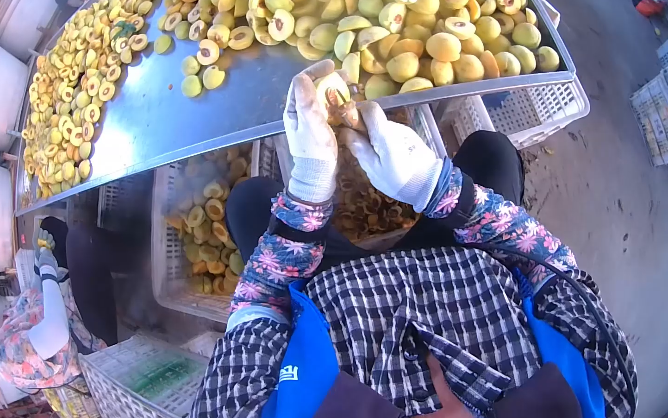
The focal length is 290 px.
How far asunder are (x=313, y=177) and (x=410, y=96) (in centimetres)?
24.0

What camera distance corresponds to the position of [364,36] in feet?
1.34

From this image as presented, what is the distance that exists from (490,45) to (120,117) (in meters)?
0.95

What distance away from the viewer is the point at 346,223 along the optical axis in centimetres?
72.0

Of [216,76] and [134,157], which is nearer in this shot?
[216,76]

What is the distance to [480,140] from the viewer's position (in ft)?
1.42

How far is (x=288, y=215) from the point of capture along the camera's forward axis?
0.32m

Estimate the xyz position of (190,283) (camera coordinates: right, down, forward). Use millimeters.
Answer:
(-455, 250, 810)

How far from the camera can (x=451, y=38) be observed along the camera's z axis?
1.246 feet

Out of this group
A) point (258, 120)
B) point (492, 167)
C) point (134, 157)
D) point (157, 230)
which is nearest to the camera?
point (492, 167)

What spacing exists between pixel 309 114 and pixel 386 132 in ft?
0.28

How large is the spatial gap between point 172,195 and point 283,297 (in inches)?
24.67

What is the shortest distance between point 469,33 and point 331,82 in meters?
0.31

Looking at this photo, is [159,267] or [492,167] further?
[159,267]

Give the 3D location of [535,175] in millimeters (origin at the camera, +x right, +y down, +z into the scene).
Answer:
(636, -84, 734)

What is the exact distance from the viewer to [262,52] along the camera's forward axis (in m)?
0.54

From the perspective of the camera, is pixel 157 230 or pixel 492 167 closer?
pixel 492 167

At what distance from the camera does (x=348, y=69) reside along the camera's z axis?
443 mm

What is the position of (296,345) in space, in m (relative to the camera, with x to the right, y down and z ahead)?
(-0.038, 0.138, 0.262)

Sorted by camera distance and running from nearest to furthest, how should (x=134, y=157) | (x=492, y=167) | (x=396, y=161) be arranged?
(x=396, y=161) < (x=492, y=167) < (x=134, y=157)

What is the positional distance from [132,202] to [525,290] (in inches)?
48.61

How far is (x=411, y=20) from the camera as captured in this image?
0.42 metres

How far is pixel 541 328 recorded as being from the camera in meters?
0.19
